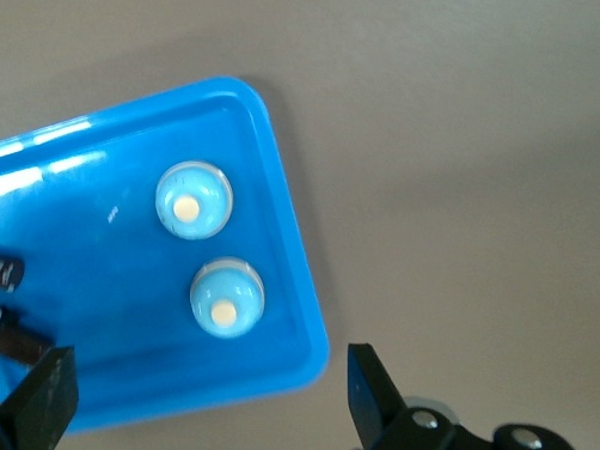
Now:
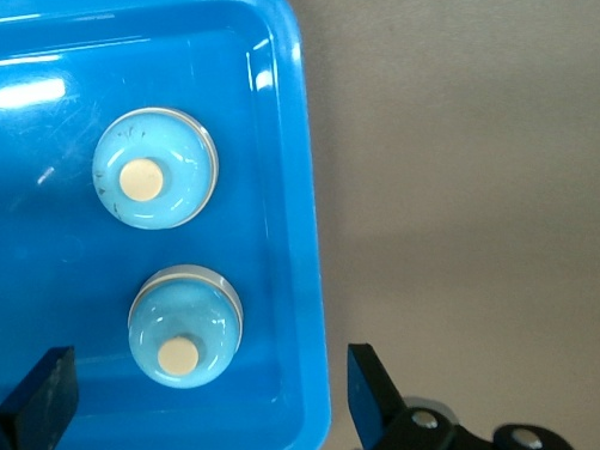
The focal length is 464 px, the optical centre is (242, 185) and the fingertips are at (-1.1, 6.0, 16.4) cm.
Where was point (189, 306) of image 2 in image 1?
[226, 283]
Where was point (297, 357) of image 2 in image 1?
[300, 309]
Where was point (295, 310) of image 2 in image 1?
[293, 278]
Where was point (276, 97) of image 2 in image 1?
[258, 147]
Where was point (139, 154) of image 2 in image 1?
[182, 194]
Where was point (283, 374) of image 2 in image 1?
[295, 323]
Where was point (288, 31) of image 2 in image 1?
[258, 107]
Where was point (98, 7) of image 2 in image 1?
[144, 112]
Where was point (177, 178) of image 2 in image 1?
[207, 205]
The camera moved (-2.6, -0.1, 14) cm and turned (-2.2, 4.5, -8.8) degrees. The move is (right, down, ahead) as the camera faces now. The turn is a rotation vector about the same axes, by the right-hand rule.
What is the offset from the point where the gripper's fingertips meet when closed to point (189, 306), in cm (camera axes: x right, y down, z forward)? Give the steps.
Match in image 1: (226, 283)
Lens distortion: small
Without the rotation = (226, 283) rotated by (2.2, -4.5, 8.8) degrees = (176, 259)
Parallax in y = 259 - 306 = -47 px
Pixels from centre = 259 - 185 = 74 px
Depth = (focal length * move down - pixels from centre * move ahead) / parallax = (464 * (-0.1) - 74 * 14) / (-47) = (-46.4 - 1036) / (-47) = -1082.4 / (-47) = 23.0 cm
Right of the camera = (x - centre x) * depth / focal length = (189 - 242) * 23.0 / 464 = -2.6 cm
Down from the camera = (y - centre y) * depth / focal length = (306 - 185) * 23.0 / 464 = 6.0 cm
Offset = (right, down, depth) - fingertips = (-2.6, 6.0, 23.0) - (-1.1, 6.0, 16.4) = (-1.5, 0.0, 6.6) cm
Would closing now pinch that exact spot? no
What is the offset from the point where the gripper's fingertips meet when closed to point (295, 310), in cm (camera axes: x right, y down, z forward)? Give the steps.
Match in image 1: (293, 278)
Lens distortion: small
Without the rotation = (293, 278) rotated by (2.2, -4.5, 8.8) degrees = (243, 263)
Parallax in x = 243 - 295 = -52 px
Pixels from centre = 243 - 242 = 1 px
Depth = (focal length * move right - pixels from centre * move ahead) / parallax = (464 * (-2.6) - 1 * 14) / (-52) = (-1206.4 - 14) / (-52) = -1220.4 / (-52) = 23.5 cm
Right of the camera = (x - centre x) * depth / focal length = (295 - 242) * 23.5 / 464 = 2.7 cm
Down from the camera = (y - centre y) * depth / focal length = (310 - 185) * 23.5 / 464 = 6.3 cm
Offset = (right, down, depth) - fingertips = (2.7, 6.3, 23.5) - (-1.1, 6.0, 16.4) = (3.8, 0.3, 7.1) cm
Would closing now pinch that exact spot? no
